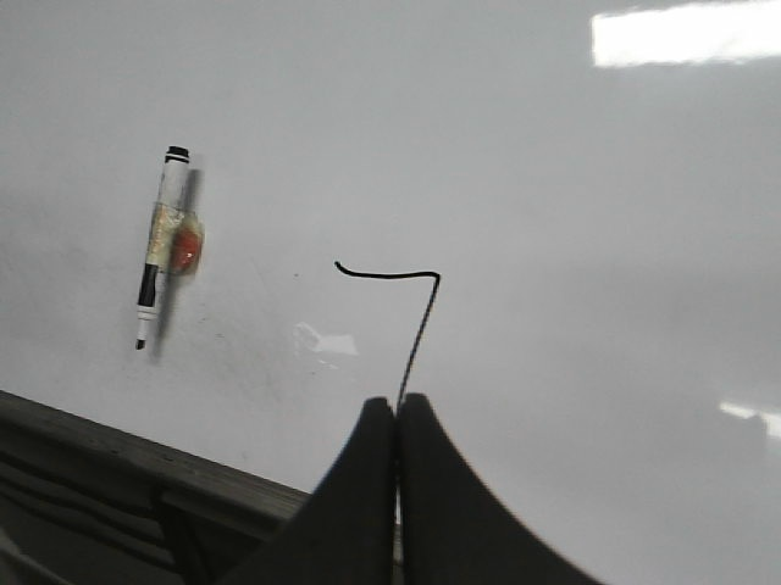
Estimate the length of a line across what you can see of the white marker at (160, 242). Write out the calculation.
Real span: about 13.6 cm
Endpoints: (138, 349), (181, 148)
Apparent span = sqrt((181 - 138)^2 + (349 - 148)^2) = 206 px
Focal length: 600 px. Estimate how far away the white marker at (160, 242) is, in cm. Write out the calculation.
Distance from the camera = focal length * real span / apparent span = 600 * 13.6 / 206 = 39.6 cm
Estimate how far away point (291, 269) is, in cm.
37.6
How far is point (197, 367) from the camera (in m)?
0.402
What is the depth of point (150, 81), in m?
0.441
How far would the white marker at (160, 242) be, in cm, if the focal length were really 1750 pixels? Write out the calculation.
Distance from the camera = focal length * real span / apparent span = 1750 * 13.6 / 206 = 115.5 cm
